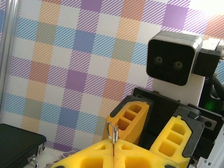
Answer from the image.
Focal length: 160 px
Assess if point (202,155) is at a larger distance from the camera than point (32,14). no
distance camera point (206,121)
No need to be exact. about 15 cm
Camera-to-point (54,136) range? No need to be exact. about 74 cm
Is point (214,150) or is point (63,17) the farther one from the camera? point (63,17)
distance from camera to point (125,77)? No need to be exact. about 70 cm
